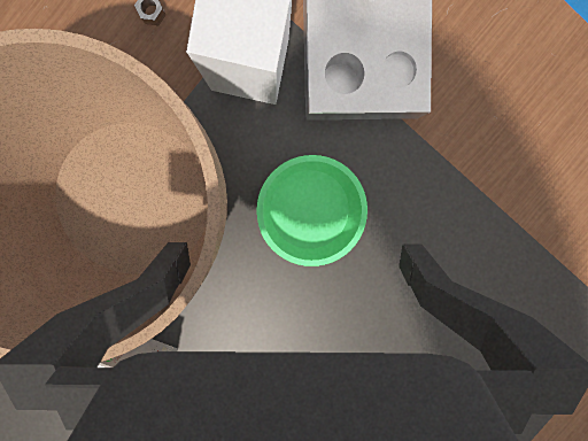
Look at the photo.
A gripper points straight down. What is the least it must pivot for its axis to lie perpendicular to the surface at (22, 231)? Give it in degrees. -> 75°.
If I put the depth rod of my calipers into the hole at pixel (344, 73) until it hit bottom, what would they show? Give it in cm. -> 1.5 centimeters.
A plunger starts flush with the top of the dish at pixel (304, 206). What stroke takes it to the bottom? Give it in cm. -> 1.5 centimeters.
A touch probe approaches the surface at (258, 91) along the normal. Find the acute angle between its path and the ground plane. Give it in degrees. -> 0°.
